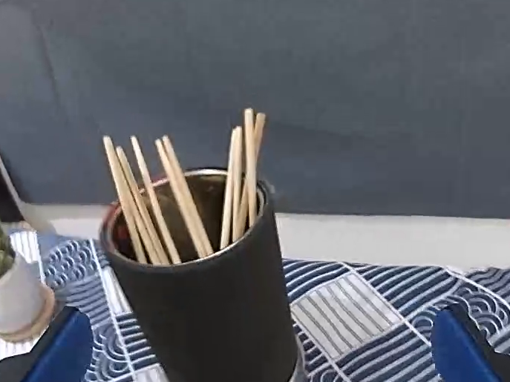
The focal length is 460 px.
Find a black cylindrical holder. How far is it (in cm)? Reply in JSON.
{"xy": [213, 317], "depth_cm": 25.0}
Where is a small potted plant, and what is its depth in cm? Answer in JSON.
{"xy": [3, 284], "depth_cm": 38.0}
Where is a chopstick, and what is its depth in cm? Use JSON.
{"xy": [172, 251], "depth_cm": 29.5}
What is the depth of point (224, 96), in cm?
44.7
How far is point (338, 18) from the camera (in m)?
0.369
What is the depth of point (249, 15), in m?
0.391
